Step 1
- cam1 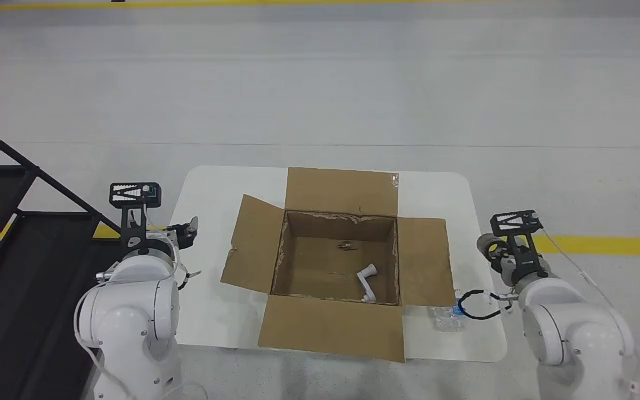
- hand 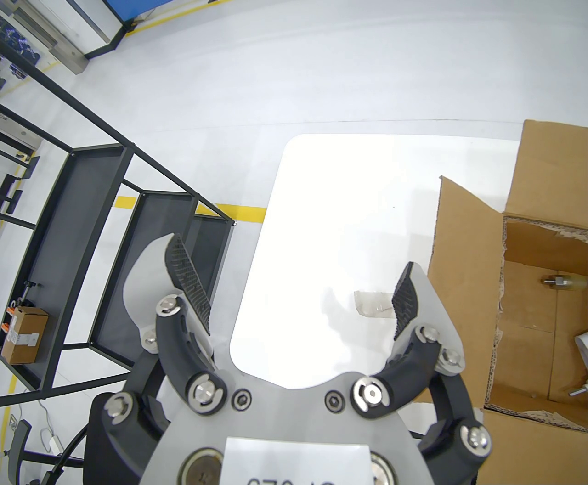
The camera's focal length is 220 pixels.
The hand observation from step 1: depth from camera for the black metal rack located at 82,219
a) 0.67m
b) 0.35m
a

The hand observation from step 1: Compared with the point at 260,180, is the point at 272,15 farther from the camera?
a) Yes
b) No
a

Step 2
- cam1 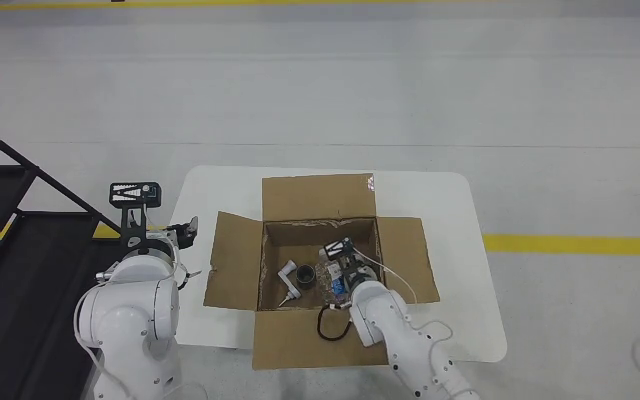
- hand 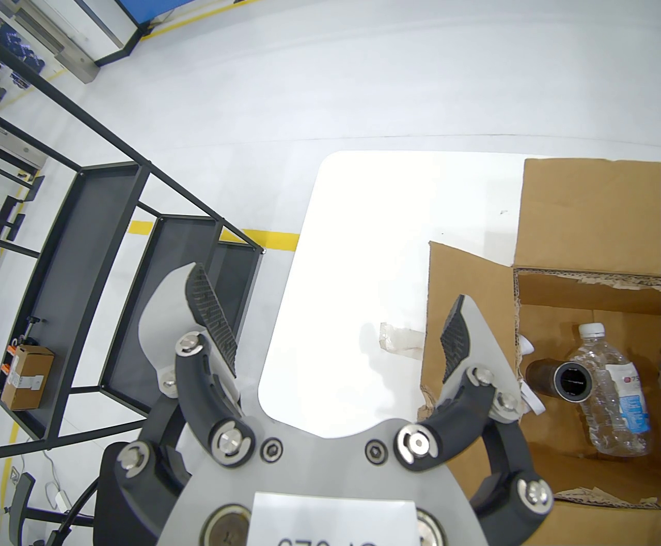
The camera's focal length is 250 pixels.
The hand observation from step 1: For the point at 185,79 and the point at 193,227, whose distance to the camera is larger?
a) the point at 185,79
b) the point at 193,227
a

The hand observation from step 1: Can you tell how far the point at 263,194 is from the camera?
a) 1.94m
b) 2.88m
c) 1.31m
c

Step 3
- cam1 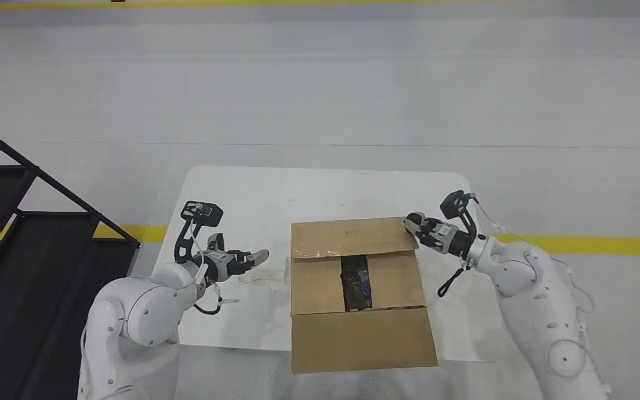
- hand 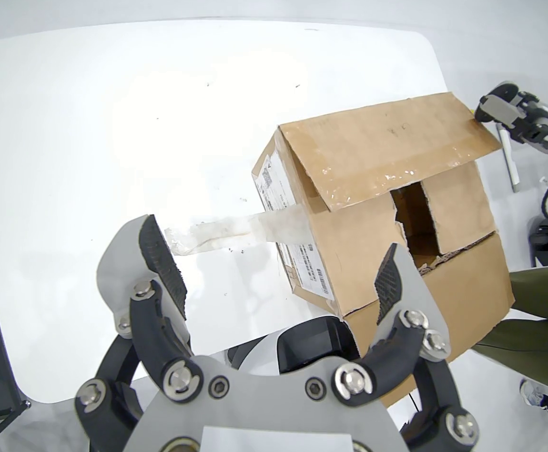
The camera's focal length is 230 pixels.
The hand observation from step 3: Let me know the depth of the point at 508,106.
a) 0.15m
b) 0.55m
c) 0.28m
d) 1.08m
c

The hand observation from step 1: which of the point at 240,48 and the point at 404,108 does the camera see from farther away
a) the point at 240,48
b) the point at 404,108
a

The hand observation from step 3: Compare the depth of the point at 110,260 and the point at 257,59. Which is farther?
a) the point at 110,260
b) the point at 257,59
b

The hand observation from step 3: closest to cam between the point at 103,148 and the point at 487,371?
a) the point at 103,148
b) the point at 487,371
a

